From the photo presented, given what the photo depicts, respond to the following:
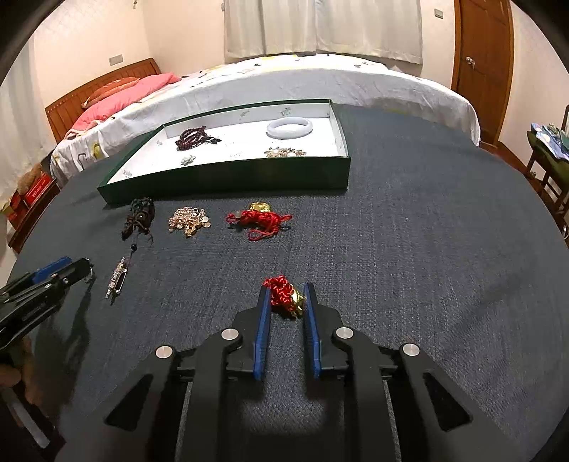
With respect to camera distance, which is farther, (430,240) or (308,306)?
(430,240)

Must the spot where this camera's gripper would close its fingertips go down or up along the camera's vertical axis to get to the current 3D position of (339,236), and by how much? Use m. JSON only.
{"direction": "up", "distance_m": 0.038}

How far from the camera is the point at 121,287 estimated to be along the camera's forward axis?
0.487 feet

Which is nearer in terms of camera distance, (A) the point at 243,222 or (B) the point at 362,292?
(B) the point at 362,292

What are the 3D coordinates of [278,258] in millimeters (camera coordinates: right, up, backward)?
(-6, -14, -156)

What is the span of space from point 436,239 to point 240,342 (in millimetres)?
165

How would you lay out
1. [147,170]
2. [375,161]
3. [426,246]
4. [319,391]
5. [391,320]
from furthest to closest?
1. [147,170]
2. [375,161]
3. [426,246]
4. [391,320]
5. [319,391]

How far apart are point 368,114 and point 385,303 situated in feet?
1.254

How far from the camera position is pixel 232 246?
0.167 metres

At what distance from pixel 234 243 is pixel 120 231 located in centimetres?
15.3

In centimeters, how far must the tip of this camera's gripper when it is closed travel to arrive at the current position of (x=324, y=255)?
4.3

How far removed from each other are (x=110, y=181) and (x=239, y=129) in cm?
22.5

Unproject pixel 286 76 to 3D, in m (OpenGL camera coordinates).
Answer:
(-0.002, 0.398, -0.430)

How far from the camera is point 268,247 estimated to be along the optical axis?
0.163 meters

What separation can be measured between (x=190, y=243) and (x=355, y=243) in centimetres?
13.4

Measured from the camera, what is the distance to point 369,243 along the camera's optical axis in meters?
0.156

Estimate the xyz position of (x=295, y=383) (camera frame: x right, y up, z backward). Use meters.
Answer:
(0.004, -0.079, -0.100)

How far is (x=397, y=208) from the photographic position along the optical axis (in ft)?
0.580

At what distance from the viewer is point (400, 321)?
0.115 meters

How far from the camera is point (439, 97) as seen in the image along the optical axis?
0.366m

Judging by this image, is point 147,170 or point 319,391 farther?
point 147,170

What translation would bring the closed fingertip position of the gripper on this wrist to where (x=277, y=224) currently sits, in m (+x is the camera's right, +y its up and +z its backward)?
(-0.008, 0.047, -0.041)

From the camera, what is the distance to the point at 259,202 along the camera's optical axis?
19.7 centimetres

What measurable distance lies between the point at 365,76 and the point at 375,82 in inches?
1.11

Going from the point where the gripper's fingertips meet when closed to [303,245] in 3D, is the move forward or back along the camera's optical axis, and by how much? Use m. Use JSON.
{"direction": "forward", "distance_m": 0.032}

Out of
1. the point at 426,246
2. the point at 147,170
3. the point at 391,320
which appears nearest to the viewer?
the point at 391,320

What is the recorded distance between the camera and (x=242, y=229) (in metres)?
0.177
